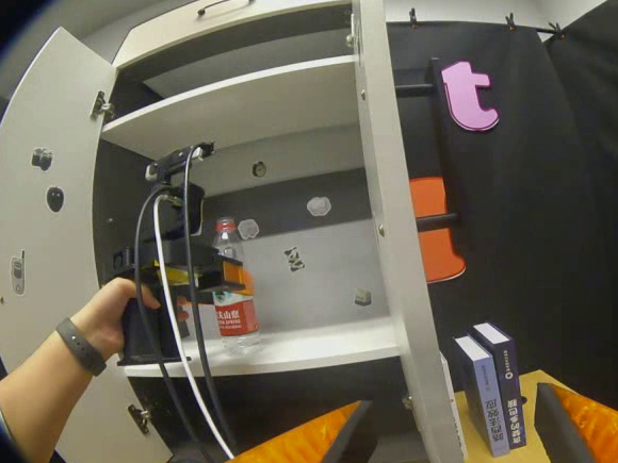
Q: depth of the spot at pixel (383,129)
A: 6.6 inches
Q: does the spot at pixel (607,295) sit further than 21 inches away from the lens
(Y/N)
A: Y
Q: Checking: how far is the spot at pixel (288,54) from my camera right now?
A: 25.9 inches
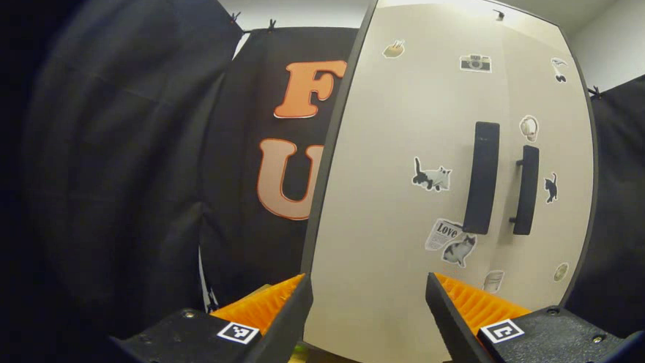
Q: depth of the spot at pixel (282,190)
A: 37.0 inches
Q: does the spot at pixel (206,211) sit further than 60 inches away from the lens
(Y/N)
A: N
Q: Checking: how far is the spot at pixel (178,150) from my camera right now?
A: 30.5 inches
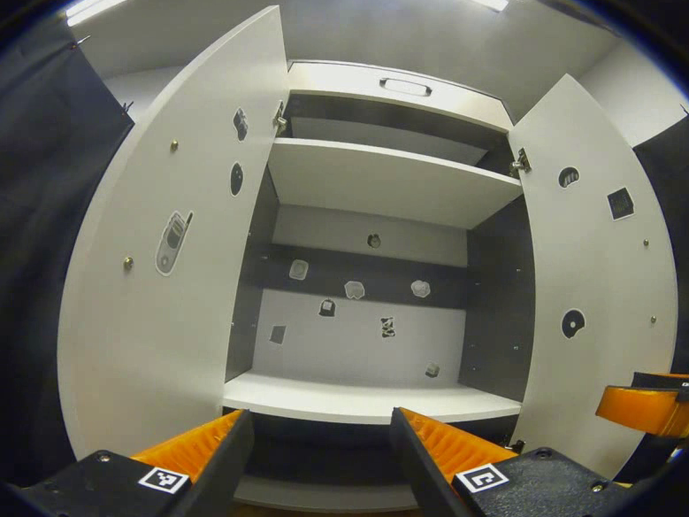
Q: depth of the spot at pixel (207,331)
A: 9.8 inches
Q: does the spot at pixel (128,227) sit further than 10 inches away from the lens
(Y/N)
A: N
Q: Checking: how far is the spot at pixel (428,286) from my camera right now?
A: 25.9 inches
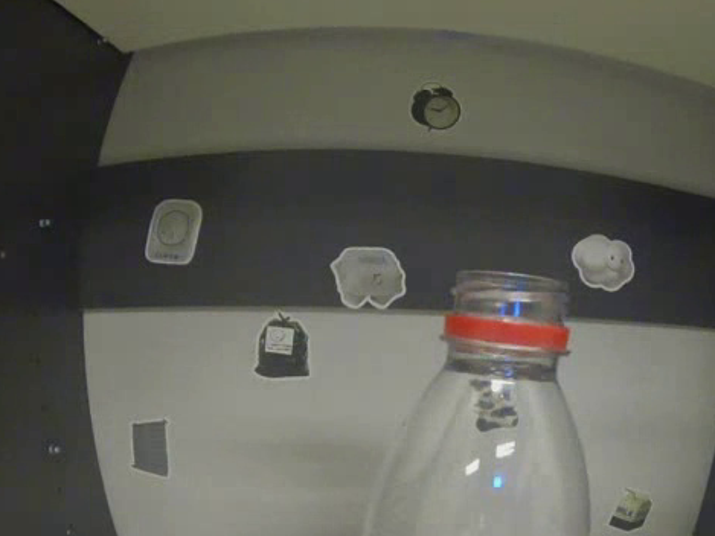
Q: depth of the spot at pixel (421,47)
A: 12.3 inches
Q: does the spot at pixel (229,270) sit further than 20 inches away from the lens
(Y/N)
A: N
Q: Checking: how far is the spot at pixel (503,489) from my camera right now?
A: 3.7 inches
